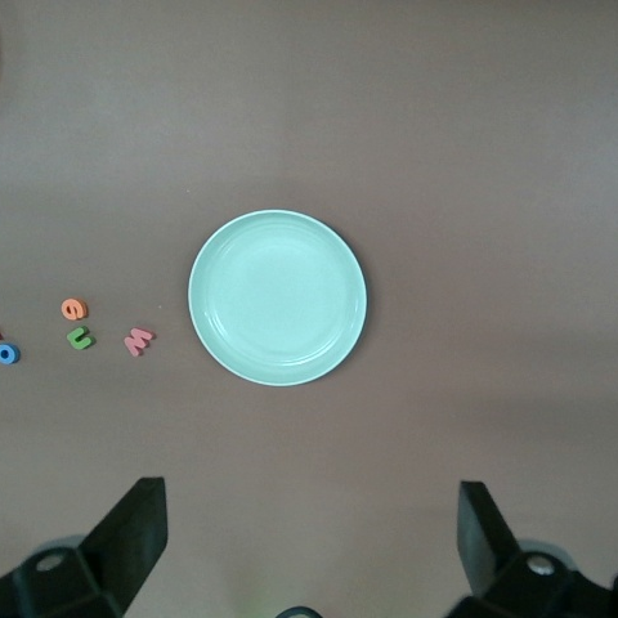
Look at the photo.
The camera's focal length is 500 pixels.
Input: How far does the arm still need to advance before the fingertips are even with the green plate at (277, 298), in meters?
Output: about 0.415m
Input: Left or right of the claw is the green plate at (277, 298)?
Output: left
